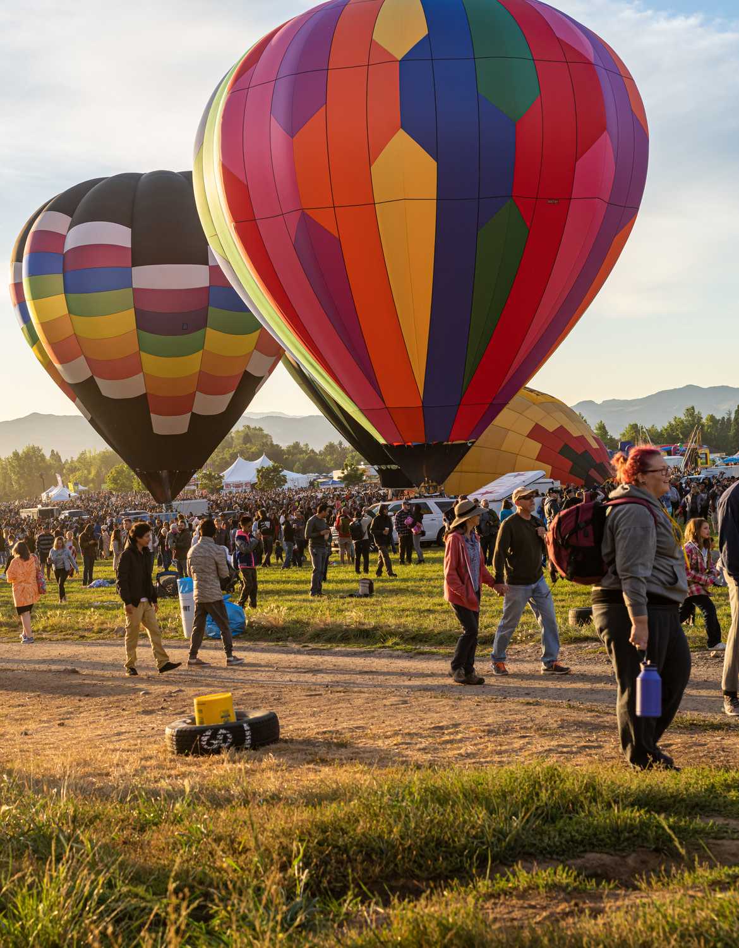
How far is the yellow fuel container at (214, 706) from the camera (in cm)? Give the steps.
Endpoints: (193, 712), (235, 712)
Physical span ~ 29.8 cm
Span in the image = 235 - 193 = 42 px
Focal length ~ 1020 px
Distance from the camera = focal length * physical span / span in the image = 1020 * 29.8 / 42 = 723.7 cm
